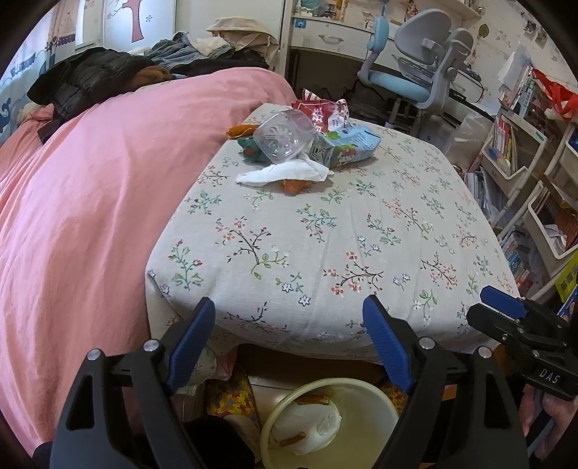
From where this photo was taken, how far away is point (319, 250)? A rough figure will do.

about 213 mm

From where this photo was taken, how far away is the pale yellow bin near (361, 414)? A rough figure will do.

about 332 mm

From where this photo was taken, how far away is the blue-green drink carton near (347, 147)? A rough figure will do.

about 296 mm

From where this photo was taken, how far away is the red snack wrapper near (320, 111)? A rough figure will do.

about 370 mm

